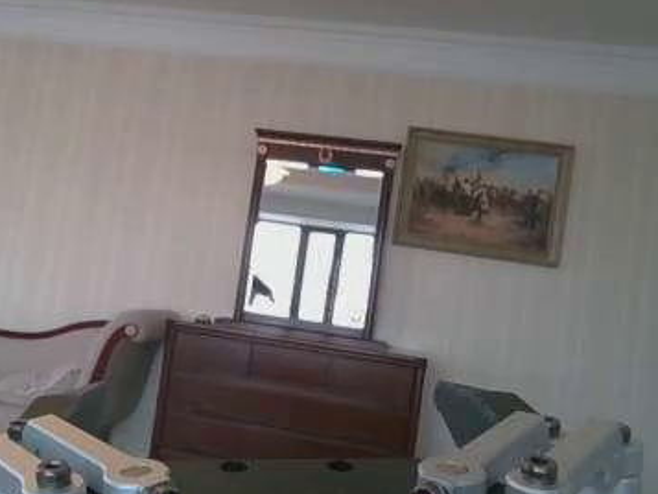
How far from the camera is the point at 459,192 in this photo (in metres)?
3.713

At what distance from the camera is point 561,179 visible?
3.705 meters

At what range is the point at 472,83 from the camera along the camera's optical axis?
3.759 metres

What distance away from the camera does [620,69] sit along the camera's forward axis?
3.736 metres

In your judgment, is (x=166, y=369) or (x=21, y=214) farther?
(x=21, y=214)

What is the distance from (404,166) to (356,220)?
1.191 feet

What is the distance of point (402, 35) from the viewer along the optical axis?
3.754 m

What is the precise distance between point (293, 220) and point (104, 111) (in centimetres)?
119.6

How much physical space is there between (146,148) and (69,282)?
0.829 m

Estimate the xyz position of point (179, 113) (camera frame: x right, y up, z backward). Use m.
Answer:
(-0.795, 0.713, -3.788)

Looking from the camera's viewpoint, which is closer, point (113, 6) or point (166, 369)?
point (166, 369)

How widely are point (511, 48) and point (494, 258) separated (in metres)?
1.056

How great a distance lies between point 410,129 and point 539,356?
1268 mm

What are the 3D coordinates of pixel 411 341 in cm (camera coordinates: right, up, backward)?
(39.7, -46.5, -367.2)

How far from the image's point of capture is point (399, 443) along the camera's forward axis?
10.414ft

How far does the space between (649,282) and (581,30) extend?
48.70 inches

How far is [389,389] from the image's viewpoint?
10.481ft

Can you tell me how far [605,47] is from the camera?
3.706 metres

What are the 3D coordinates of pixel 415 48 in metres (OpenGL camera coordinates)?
(0.433, 1.013, -3.766)

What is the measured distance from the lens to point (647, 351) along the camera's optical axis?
3633 mm
